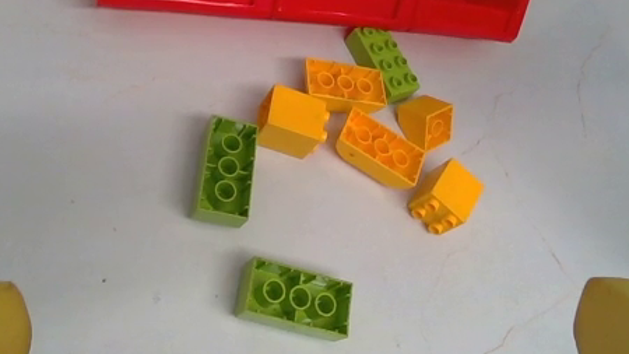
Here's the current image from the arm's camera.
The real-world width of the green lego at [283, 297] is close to 3 cm.
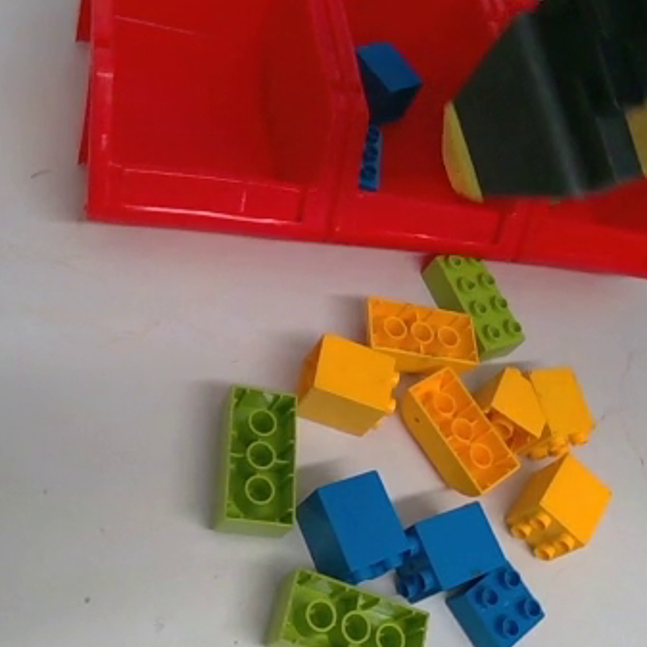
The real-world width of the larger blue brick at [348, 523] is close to 4 cm.
